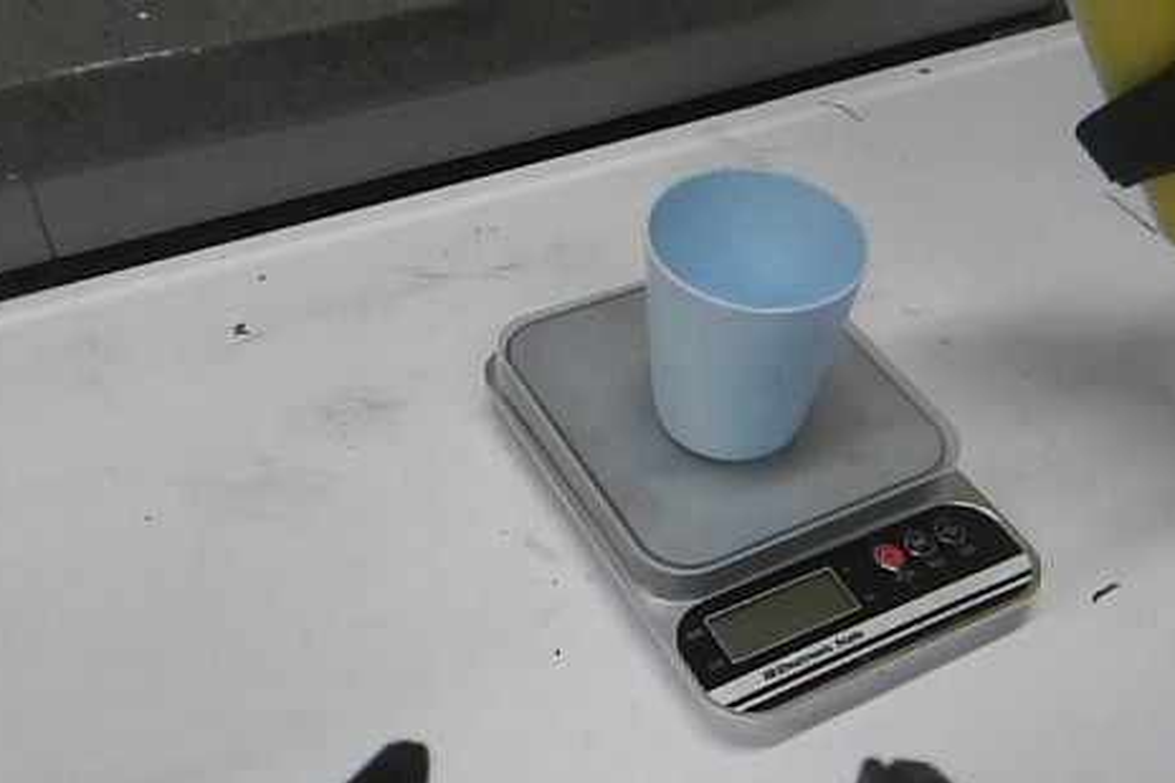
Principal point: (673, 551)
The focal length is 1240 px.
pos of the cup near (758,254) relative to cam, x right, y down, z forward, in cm (3.1, -10.8, 45.1)
